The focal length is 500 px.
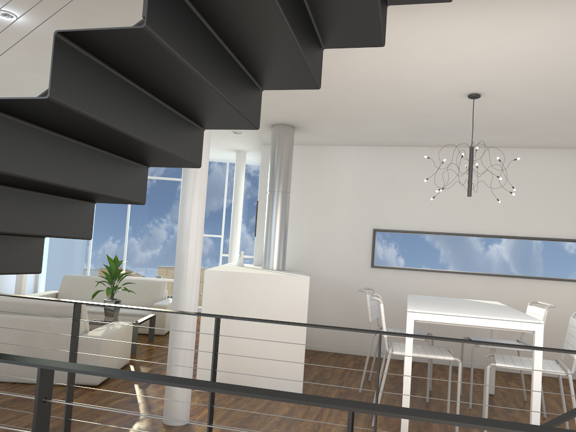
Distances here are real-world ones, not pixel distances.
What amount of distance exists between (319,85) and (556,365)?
220 centimetres

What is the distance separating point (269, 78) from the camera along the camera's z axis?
1919mm

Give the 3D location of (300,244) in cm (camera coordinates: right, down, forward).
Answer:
(13, 17, 540)

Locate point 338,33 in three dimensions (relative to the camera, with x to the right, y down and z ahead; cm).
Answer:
(19, -73, 187)

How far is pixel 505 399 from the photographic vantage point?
12.5ft

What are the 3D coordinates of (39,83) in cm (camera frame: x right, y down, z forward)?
(-229, -134, 458)

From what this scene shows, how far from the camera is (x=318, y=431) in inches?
112

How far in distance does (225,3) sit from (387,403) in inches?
116

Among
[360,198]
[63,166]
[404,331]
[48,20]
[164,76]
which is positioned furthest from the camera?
[360,198]

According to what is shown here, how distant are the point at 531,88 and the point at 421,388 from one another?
2.36 meters

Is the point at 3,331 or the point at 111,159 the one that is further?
the point at 3,331

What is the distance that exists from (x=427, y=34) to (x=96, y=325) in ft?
15.0

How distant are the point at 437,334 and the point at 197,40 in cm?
430

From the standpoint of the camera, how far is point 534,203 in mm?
4883

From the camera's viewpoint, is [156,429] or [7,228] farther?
[156,429]

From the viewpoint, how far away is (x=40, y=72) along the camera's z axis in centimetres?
427

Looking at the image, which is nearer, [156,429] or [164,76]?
[164,76]

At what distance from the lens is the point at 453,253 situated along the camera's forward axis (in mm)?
5114

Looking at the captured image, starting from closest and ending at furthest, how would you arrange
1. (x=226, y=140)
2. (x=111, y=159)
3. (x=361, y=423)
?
(x=111, y=159)
(x=361, y=423)
(x=226, y=140)

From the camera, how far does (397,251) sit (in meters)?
5.25

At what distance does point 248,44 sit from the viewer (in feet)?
5.32

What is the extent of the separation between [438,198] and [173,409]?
11.3 feet

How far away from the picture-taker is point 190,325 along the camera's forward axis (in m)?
2.82
